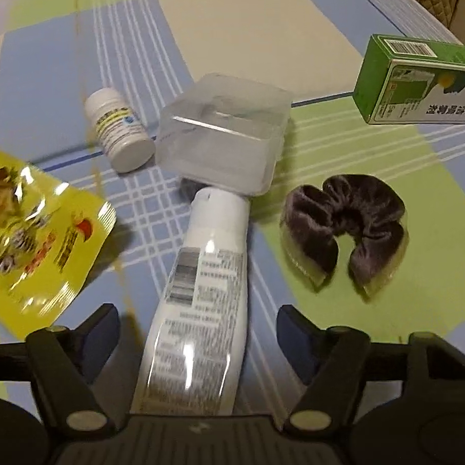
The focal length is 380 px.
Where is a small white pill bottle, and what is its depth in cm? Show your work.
Location: (124, 139)
Edges: (99, 141), (137, 116)
Span in the image = √((137 − 99)² + (141 − 116)²) = 45 px
Physical span ≈ 2.5 cm
Distance = focal length × physical span ÷ span in the image = 380 × 2.5 ÷ 45 = 21.1 cm
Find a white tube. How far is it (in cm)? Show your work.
Location: (196, 343)
Edges: (162, 297), (246, 316)
Span in the image = √((246 − 162)² + (316 − 297)²) = 86 px
Physical span ≈ 3.7 cm
Distance = focal length × physical span ÷ span in the image = 380 × 3.7 ÷ 86 = 16.3 cm
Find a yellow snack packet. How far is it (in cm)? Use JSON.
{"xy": [27, 234], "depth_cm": 17.8}
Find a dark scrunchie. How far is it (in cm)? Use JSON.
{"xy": [355, 204], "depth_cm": 16.7}
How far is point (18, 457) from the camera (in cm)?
4.7
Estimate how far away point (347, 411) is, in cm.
6.1
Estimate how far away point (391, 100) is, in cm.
22.0
